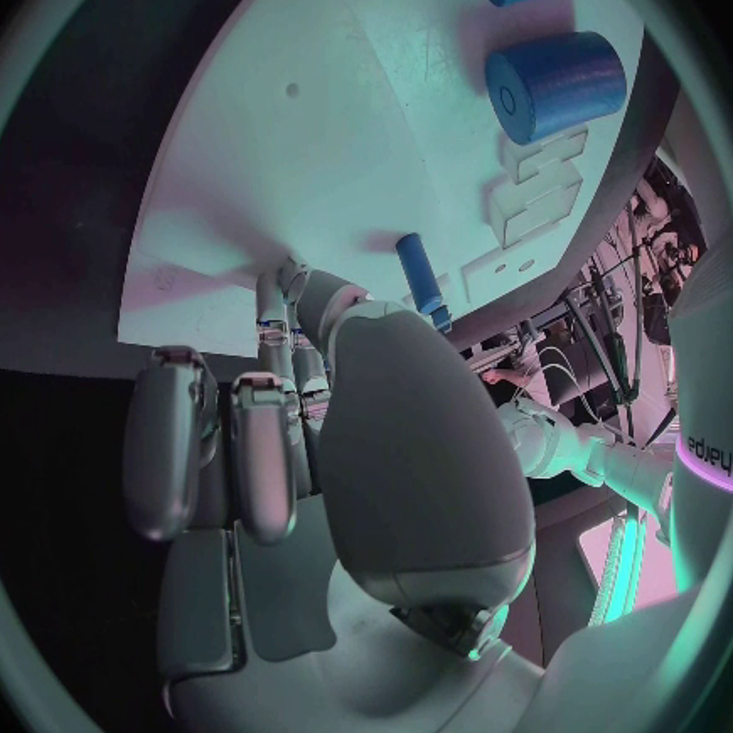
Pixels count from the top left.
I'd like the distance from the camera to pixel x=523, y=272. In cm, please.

24.9

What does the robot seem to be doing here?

The robot hand seems to be reaching down to handle objects on a pale tabletop.

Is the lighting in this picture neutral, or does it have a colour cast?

Green and pink colour cast

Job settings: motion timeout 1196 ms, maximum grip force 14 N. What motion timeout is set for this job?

1196 ms

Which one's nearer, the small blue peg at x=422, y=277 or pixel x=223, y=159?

pixel x=223, y=159

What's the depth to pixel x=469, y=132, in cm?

8.3

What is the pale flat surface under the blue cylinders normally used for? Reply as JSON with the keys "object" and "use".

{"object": "tabletop", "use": "holding objects while they are worked on"}

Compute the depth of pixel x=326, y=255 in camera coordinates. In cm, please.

13.4

